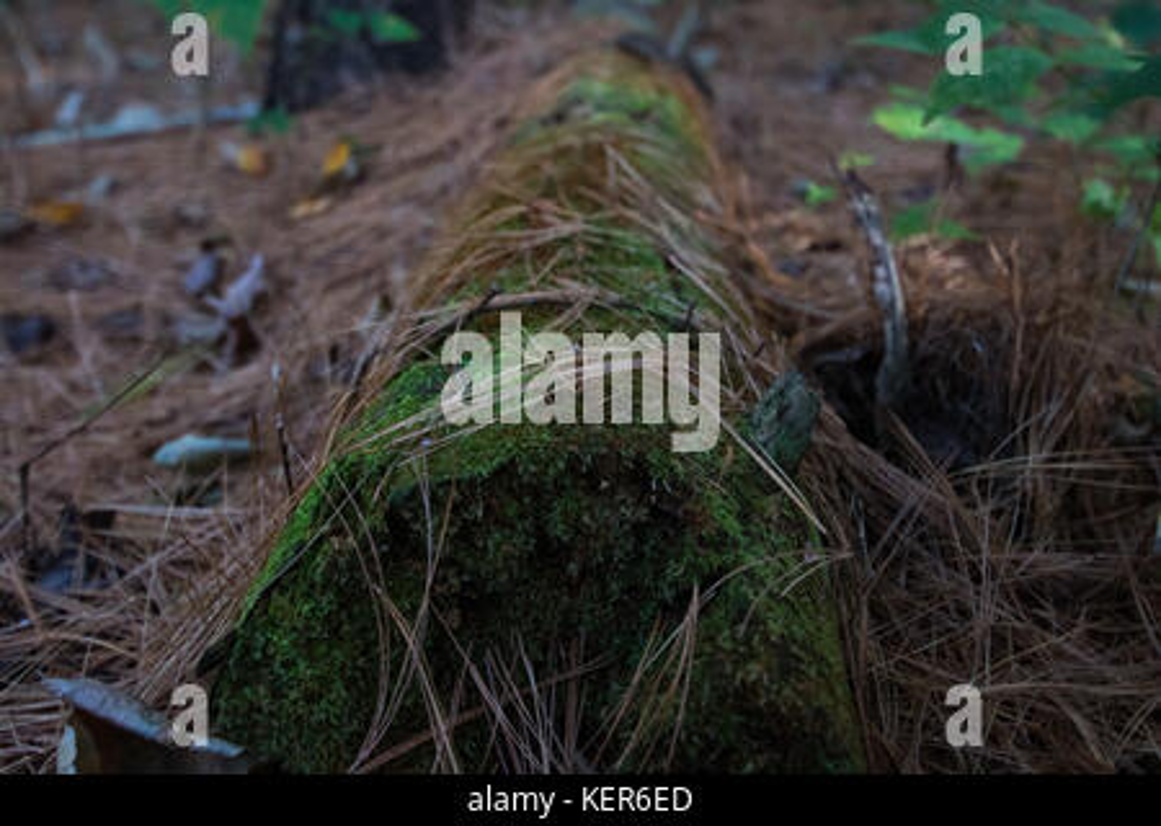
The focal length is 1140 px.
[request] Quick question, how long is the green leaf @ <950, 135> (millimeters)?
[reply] 110
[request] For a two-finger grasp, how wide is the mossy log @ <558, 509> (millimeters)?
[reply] 208
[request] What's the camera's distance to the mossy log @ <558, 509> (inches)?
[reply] 18.5
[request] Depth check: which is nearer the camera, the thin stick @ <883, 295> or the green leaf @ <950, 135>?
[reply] thin stick
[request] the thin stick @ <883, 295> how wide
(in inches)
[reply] 0.6
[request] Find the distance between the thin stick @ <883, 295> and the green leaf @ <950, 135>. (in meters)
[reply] 0.211
